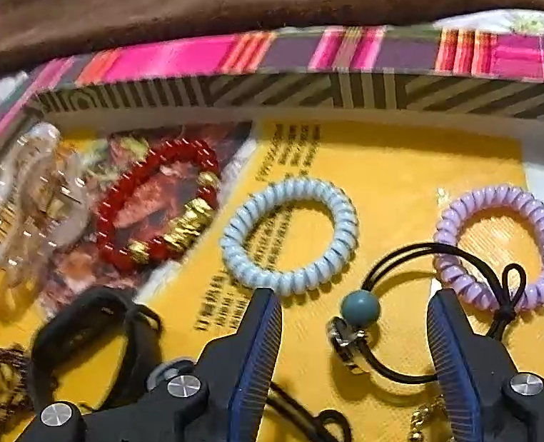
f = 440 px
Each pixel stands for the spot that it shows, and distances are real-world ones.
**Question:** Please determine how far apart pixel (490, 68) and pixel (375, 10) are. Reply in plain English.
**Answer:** Just about 184 mm.

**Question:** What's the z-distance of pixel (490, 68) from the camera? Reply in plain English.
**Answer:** 211 mm, roughly.

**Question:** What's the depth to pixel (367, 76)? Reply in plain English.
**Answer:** It's about 183 mm away.

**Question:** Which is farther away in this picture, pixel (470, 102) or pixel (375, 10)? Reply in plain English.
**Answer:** Pixel (375, 10) is the more distant one.

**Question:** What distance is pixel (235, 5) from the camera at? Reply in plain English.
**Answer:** Roughly 410 mm.

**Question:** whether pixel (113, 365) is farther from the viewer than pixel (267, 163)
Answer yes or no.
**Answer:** No

